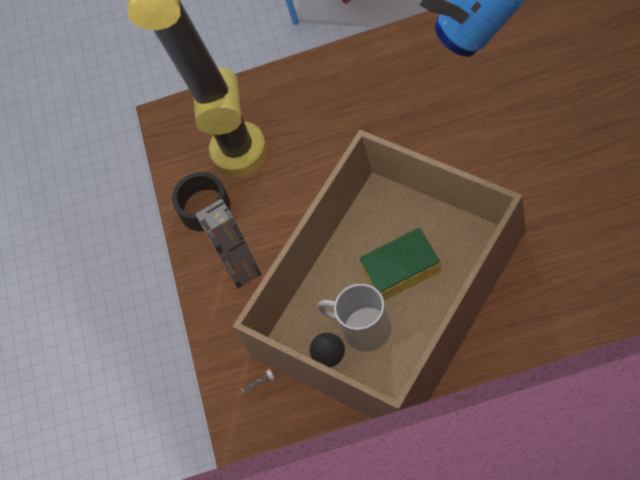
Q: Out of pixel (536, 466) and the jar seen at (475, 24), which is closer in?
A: pixel (536, 466)
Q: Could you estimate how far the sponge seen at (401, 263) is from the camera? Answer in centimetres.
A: roughly 208 cm
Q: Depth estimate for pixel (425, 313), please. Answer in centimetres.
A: roughly 207 cm
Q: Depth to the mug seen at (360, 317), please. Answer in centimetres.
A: roughly 209 cm
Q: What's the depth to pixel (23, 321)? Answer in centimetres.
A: roughly 310 cm
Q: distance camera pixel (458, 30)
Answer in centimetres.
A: roughly 199 cm
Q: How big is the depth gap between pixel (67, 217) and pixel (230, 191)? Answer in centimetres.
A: roughly 97 cm
